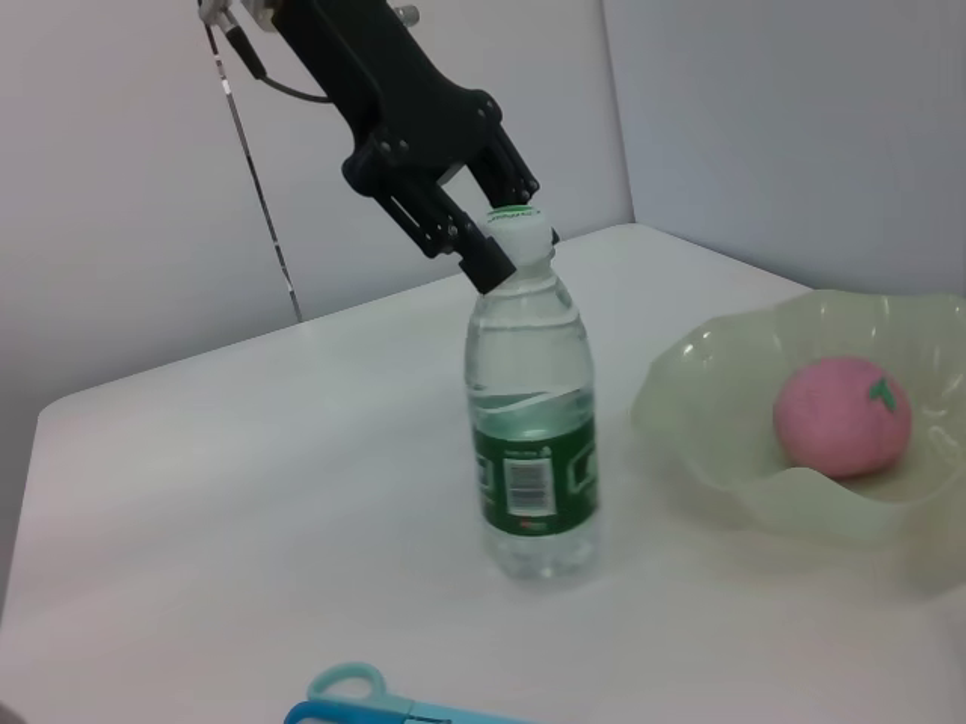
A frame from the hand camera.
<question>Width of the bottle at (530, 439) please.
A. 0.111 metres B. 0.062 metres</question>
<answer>B. 0.062 metres</answer>
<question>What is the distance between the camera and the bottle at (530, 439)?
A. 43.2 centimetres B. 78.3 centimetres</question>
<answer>A. 43.2 centimetres</answer>
